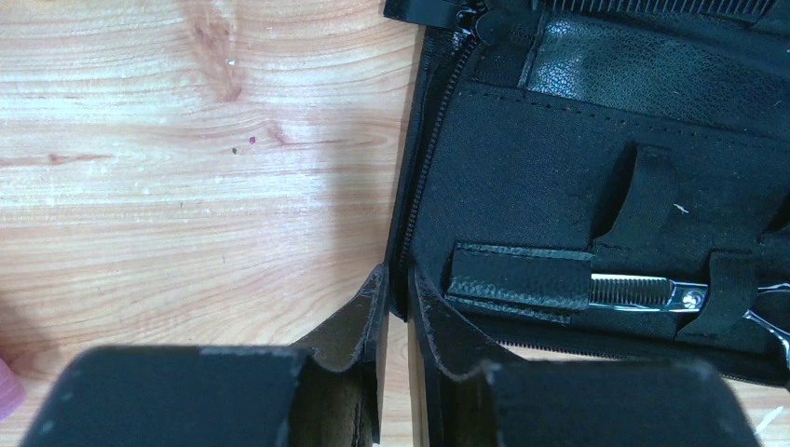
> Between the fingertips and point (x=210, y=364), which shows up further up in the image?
The fingertips.
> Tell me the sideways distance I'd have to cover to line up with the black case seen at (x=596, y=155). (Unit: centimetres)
Right 7.0 cm.
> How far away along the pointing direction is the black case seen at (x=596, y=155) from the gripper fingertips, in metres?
Approx. 0.029 m.
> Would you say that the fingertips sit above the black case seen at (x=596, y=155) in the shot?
No.
